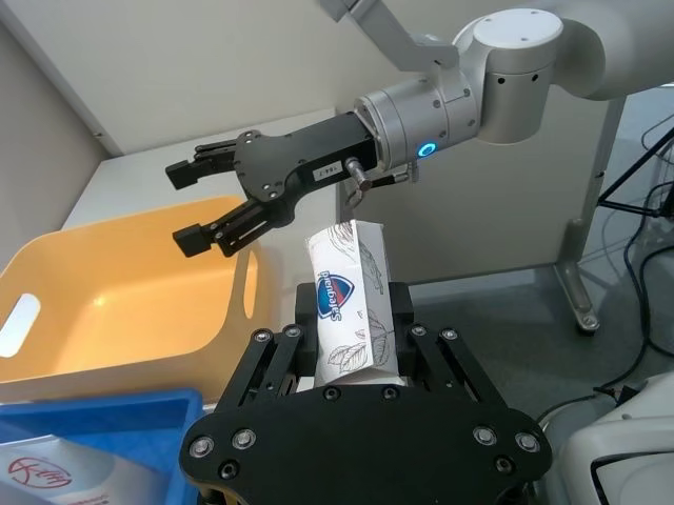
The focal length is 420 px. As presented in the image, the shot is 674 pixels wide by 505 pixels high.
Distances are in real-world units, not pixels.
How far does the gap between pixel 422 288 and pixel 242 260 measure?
107.1 centimetres

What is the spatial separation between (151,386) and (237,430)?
0.944ft

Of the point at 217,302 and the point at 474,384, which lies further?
the point at 217,302

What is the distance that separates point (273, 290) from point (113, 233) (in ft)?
0.613

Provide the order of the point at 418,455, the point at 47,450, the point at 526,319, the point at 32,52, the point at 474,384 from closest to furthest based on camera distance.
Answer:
the point at 418,455 < the point at 474,384 < the point at 47,450 < the point at 32,52 < the point at 526,319

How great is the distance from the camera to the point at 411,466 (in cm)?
10.1

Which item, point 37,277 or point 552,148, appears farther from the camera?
point 552,148

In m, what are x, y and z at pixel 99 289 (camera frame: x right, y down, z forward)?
(-0.296, 0.046, 0.516)

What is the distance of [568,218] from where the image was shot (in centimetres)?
110.5

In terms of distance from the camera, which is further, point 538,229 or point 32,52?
point 538,229

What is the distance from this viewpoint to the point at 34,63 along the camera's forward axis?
0.706 meters

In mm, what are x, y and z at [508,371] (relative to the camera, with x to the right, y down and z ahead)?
(489, 337, 1169)

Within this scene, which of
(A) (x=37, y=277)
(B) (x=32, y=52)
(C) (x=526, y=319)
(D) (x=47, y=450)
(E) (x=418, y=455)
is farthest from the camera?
(C) (x=526, y=319)

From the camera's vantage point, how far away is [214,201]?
429mm

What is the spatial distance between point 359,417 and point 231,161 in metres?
0.241

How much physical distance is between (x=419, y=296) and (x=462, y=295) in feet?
0.464

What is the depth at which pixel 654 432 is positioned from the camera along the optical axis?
503 millimetres

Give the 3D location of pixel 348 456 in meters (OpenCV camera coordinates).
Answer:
(0.003, 0.051, 0.104)

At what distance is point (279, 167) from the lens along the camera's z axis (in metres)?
0.274

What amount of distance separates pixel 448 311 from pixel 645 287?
59.1 cm

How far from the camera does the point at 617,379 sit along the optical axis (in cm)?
109.2

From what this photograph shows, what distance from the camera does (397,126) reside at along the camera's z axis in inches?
10.78

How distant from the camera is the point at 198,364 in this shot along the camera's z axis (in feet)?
1.108
